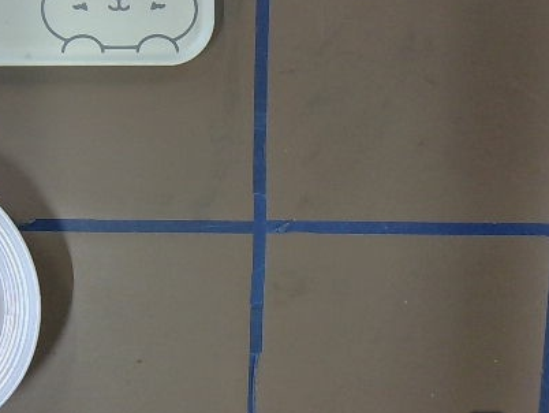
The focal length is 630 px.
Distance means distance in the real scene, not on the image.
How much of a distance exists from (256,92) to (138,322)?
0.204 metres

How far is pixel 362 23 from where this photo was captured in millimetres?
486

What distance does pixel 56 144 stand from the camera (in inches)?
18.72

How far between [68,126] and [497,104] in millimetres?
333

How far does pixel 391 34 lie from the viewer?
19.25 inches

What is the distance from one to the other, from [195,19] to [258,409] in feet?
1.026

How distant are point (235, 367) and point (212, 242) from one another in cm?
10.4

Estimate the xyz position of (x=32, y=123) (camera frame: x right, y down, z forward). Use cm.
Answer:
(-18.6, -6.3, 47.2)

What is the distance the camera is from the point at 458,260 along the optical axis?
0.517 m

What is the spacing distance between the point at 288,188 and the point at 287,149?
0.030 meters

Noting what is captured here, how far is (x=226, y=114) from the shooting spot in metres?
0.485

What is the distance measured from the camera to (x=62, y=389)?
0.501 m

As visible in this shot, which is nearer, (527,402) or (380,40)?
(380,40)

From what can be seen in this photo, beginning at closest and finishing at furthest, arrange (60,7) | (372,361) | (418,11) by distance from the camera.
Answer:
(60,7), (418,11), (372,361)

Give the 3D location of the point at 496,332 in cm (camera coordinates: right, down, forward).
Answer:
(18.0, 10.3, 52.8)

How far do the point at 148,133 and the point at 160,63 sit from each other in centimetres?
5.4

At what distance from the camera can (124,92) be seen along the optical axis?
1.558ft

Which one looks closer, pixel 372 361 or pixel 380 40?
pixel 380 40

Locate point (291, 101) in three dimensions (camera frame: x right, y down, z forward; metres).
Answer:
(0.013, -0.081, 0.488)

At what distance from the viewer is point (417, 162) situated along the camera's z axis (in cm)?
50.4

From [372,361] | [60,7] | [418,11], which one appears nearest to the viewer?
[60,7]

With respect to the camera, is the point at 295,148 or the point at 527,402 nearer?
the point at 295,148

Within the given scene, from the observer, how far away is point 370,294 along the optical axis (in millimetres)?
514
